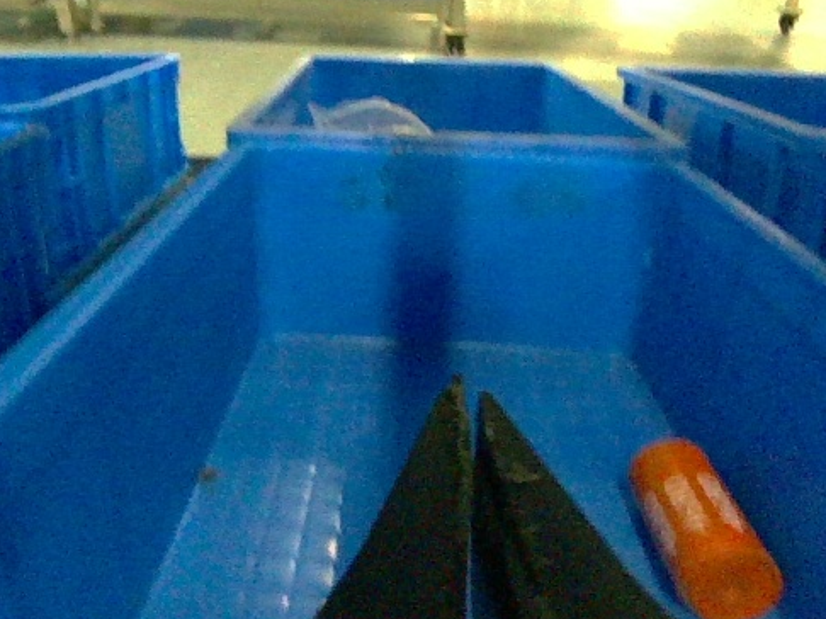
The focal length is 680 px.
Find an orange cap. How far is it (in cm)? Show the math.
Position in the image: (728, 577)
Edges: (664, 557), (738, 509)
Apparent span = sqrt((738 - 664)^2 + (557 - 509)^2) = 88 px
Actual span ≈ 4.2 cm
Distance from the camera = focal length * actual span / apparent span = 680 * 4.2 / 88 = 32.5 cm
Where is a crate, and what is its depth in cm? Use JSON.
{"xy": [218, 410], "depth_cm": 42.0}
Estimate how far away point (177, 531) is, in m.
0.351
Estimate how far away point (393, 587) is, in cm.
6.1
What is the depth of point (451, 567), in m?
0.063
